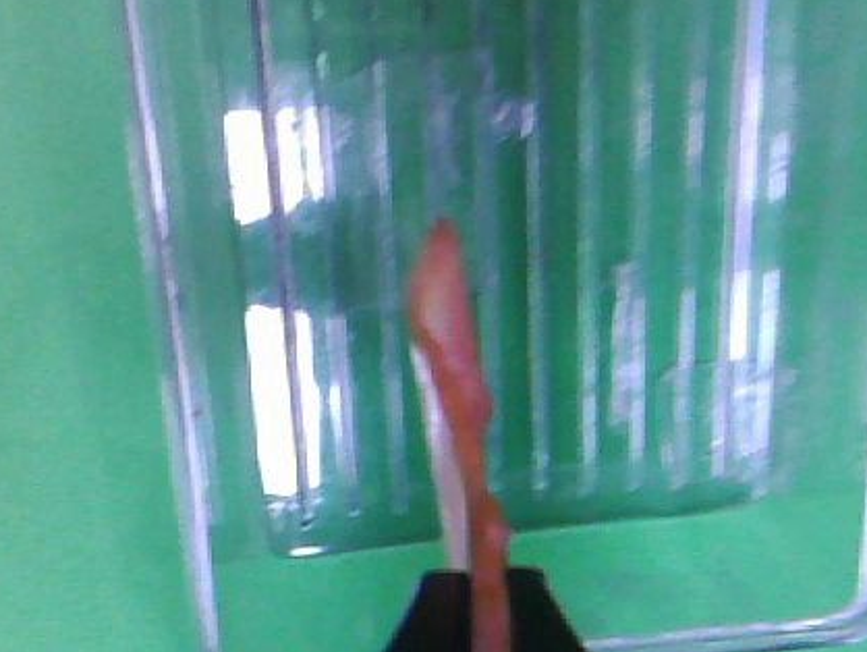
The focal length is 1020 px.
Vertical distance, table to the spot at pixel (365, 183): 0.0 cm.
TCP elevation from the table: 11.2 cm.
